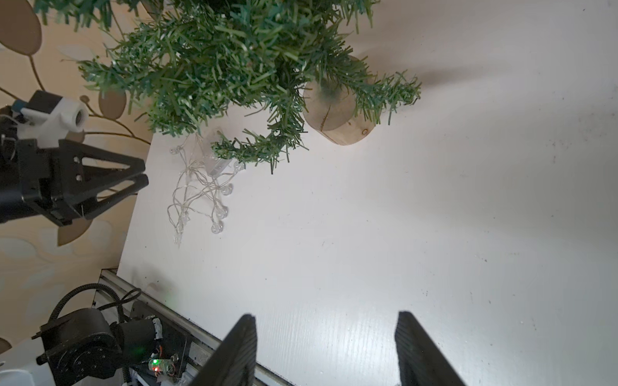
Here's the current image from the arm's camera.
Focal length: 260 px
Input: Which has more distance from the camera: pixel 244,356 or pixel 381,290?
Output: Pixel 381,290
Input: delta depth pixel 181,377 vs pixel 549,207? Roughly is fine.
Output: 22 cm
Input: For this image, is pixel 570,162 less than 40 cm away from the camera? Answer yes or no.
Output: Yes
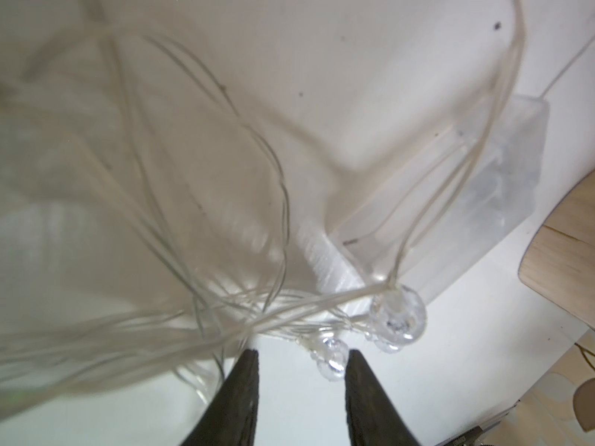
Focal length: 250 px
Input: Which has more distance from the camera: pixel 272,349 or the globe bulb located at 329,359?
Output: The globe bulb located at 329,359
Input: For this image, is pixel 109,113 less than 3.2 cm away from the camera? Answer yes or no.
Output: No
